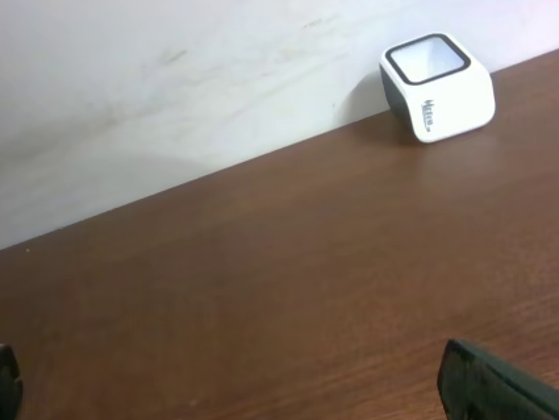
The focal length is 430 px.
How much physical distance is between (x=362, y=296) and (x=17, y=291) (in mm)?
434

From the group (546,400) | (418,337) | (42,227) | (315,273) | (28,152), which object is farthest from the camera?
(42,227)

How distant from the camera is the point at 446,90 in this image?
0.48 m

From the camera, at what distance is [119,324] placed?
39.6cm

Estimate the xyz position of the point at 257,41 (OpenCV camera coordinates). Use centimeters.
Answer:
(-3.1, -22.0, 55.9)

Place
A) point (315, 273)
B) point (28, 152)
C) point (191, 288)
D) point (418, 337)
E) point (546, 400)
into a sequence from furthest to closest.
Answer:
1. point (28, 152)
2. point (191, 288)
3. point (315, 273)
4. point (418, 337)
5. point (546, 400)

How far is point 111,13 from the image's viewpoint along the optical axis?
51.5 cm

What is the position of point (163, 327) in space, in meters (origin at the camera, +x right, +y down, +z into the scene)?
(-0.105, 0.106, 0.376)

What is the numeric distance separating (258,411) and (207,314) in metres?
0.11

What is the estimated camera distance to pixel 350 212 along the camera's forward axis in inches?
17.49

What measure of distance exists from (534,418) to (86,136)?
61.4cm

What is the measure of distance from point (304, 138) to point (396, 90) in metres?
0.16

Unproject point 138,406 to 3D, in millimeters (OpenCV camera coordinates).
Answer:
(-106, 147, 308)

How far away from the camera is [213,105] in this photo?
1.933ft

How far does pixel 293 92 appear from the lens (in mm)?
599

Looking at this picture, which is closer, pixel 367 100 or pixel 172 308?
pixel 172 308

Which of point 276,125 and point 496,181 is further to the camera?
point 276,125

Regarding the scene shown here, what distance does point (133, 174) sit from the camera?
2.028 feet

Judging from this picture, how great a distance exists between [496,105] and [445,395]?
0.52m

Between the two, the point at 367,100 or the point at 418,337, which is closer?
the point at 418,337

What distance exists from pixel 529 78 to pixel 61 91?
61.1 centimetres

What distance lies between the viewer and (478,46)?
0.61 metres

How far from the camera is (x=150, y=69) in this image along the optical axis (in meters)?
0.55
